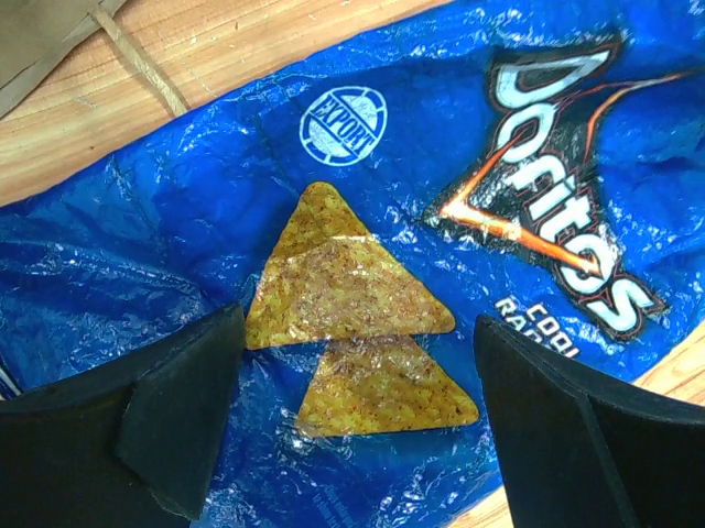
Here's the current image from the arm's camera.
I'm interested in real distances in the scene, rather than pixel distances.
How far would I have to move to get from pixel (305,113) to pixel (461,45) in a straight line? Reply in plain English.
Around 2.9 inches, point to point.
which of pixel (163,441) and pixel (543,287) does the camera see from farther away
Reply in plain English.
Farther: pixel (543,287)
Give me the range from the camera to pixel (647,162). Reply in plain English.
Somewhere near 7.2 inches.
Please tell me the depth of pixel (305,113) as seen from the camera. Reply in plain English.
It's about 6.5 inches away.
